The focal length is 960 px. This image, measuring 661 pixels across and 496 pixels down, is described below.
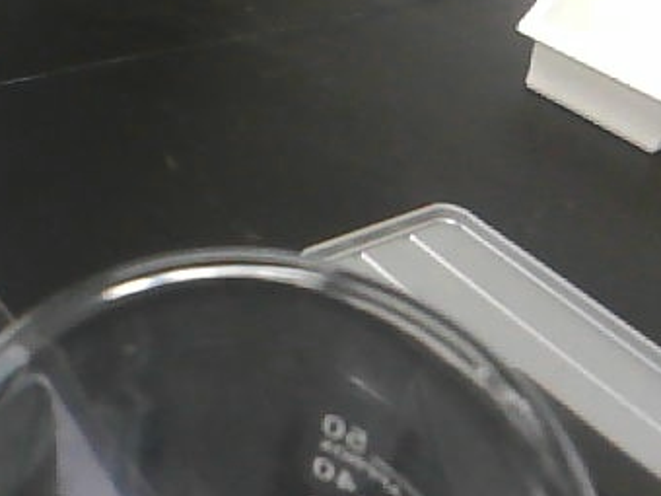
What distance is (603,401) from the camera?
0.553 metres

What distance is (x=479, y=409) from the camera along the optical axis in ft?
0.340

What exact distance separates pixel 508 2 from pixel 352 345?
101.2 centimetres

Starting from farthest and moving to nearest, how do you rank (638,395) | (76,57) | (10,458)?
(76,57), (638,395), (10,458)

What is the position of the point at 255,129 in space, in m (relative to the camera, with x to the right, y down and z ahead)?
(-0.058, -0.092, 0.739)

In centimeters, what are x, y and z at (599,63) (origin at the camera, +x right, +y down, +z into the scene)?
(21.6, -15.1, 80.0)

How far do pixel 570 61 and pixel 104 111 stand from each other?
1.293 ft

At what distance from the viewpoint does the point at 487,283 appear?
0.634 meters

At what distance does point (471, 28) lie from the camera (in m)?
0.987

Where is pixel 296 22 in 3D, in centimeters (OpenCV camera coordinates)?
(-3.3, -22.0, 92.6)

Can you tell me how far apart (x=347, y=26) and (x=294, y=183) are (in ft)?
1.010

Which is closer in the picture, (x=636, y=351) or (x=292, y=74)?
(x=636, y=351)

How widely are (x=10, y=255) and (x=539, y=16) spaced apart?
503 millimetres

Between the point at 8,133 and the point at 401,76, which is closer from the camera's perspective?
the point at 8,133

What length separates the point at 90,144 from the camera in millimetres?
683

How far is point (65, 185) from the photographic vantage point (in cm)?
64.2

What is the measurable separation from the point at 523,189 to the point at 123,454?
0.651 m

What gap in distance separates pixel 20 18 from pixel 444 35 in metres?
0.409

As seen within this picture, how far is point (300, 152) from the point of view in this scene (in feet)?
2.366

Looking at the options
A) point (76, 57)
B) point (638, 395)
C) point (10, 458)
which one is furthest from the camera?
point (76, 57)

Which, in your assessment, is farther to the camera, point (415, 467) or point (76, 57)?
point (76, 57)

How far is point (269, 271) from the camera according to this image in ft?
0.359

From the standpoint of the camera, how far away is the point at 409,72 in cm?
87.3
